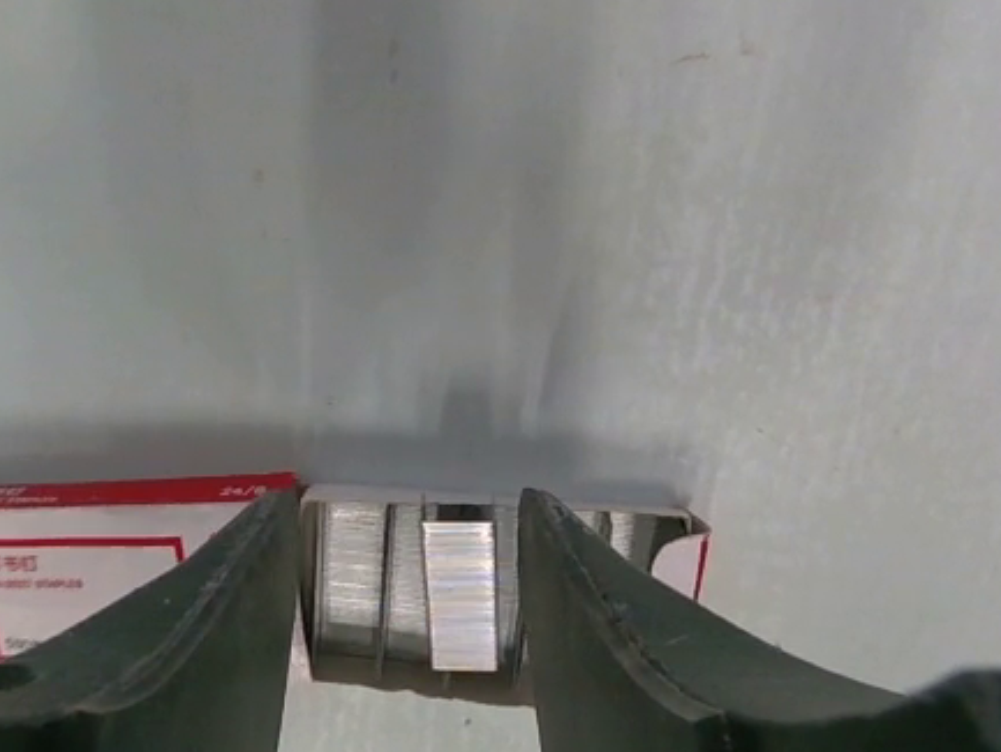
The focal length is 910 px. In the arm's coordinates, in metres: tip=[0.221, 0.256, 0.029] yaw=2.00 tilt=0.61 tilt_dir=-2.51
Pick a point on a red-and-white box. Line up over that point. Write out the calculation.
Red-and-white box: at (40, 556)
Spot straight below the gripper: (414, 491)
Gap right in the picture ≈ -0.069 m
Gap up in the picture ≈ -0.014 m
Picture right, in the arm's axes = (cos(yaw), sin(yaw)) = (cos(2.00), sin(2.00)) = (-0.416, 0.909)
Picture up, in the arm's axes = (-sin(yaw), cos(yaw)) = (-0.909, -0.416)
Move = gap right · picture right + gap up · picture up = -0.069 · (-0.416, 0.909) + (-0.014) · (-0.909, -0.416) = (0.041, -0.057) m
Goal = tip + move = (0.221, 0.256) + (0.041, -0.057) = (0.262, 0.199) m
Length of the move = √(0.041² + (-0.057)²) = 0.070 m
Lined up before moving (within 0.02 m)? 0.070 ≥ 0.02, so no
